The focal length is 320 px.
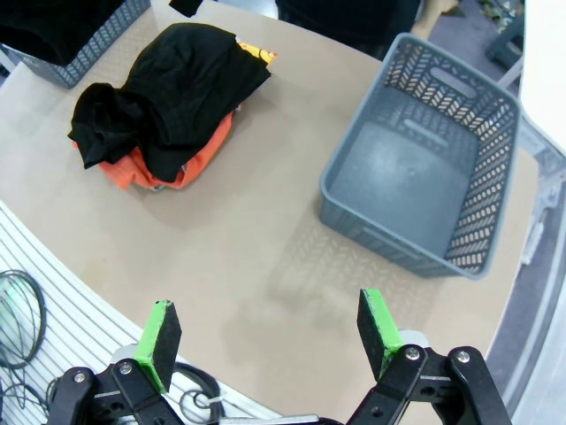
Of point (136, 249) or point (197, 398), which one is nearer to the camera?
point (136, 249)

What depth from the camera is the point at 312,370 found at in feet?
1.338

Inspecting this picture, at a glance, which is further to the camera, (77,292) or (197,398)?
(77,292)

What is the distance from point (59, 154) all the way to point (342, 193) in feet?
1.667

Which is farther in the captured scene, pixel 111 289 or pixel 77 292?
pixel 77 292

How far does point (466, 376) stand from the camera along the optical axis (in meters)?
0.078

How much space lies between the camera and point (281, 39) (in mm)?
545

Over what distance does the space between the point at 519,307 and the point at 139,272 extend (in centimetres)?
167.7

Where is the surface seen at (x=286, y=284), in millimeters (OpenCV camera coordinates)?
(4, 87, 437)

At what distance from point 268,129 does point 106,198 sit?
0.933 ft

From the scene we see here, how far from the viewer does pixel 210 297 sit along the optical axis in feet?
1.416

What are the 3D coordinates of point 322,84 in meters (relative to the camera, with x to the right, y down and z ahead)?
(0.067, -0.234, 0.518)

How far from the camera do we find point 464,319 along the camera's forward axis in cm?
42.3

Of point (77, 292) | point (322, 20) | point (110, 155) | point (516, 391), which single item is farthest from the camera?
point (516, 391)

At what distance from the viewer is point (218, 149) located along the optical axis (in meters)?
0.486

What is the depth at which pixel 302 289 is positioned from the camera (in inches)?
17.13

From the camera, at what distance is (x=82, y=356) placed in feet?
1.748

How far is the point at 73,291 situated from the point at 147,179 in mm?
349

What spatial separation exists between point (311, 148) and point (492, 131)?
1.020 ft

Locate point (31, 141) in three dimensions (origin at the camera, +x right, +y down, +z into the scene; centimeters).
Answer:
(-51.1, -16.1, 49.6)

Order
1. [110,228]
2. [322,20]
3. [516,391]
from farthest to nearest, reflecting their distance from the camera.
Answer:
[516,391] > [322,20] > [110,228]

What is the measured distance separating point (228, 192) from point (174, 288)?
0.159m

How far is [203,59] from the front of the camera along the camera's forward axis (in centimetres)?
40.9
